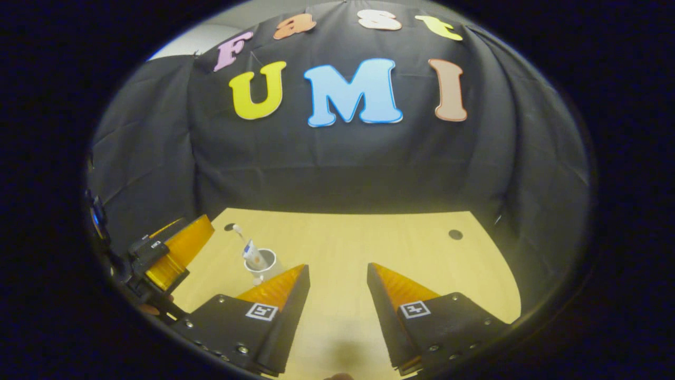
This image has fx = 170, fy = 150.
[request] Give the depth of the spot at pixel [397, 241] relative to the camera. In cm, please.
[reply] The camera is 47.5 cm from the spot at pixel [397, 241].
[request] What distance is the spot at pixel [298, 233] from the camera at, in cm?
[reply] Around 54.4 cm.
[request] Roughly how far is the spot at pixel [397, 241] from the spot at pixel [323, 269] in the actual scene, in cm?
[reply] Just about 23.9 cm.
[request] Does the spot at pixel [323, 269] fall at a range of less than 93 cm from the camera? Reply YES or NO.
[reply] YES
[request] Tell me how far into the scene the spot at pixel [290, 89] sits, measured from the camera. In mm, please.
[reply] 535 mm from the camera.
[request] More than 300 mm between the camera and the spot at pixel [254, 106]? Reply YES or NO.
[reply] YES
